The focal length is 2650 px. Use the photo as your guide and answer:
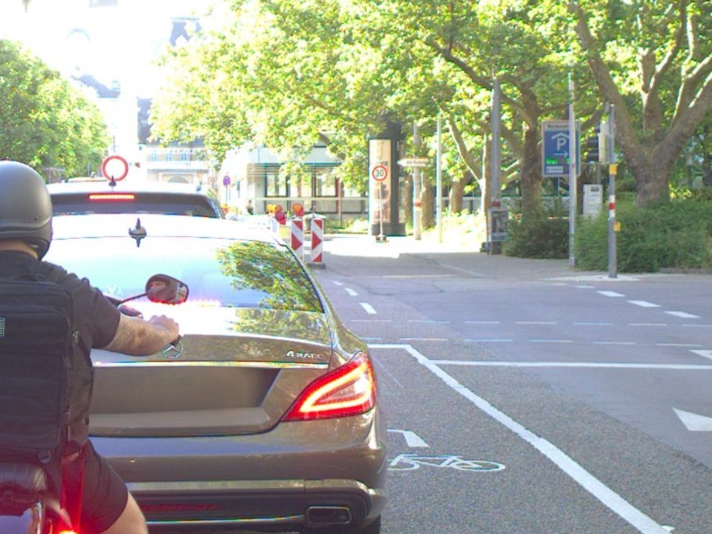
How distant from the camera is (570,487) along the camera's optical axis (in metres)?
14.2

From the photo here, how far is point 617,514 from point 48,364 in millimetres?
6525

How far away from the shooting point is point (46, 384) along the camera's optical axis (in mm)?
7058

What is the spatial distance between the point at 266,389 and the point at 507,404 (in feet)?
34.5

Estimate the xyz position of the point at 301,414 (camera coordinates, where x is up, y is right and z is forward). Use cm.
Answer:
(-53, -20, 974)

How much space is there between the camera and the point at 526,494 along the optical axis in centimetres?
1384

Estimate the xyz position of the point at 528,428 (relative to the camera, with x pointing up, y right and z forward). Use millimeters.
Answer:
(-1067, 1148, 17792)

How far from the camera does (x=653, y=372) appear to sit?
2409 cm

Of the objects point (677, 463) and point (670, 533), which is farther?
point (677, 463)

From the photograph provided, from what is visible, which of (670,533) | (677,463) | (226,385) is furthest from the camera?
(677,463)

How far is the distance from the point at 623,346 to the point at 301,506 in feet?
60.5

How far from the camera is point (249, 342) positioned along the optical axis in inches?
387

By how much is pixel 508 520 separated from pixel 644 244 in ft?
143

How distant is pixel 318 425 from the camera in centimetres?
978

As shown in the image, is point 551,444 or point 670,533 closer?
point 670,533

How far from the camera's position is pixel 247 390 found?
382 inches

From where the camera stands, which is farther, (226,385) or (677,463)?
(677,463)

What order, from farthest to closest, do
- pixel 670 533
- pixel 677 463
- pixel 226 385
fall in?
pixel 677 463 → pixel 670 533 → pixel 226 385

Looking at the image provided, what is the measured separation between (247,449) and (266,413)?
178 millimetres

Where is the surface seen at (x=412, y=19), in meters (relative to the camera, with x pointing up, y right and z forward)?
(6.79, 1.56, 73.56)

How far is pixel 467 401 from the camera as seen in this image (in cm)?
2006

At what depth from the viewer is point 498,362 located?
25097 mm

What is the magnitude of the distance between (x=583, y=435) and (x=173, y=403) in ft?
25.6
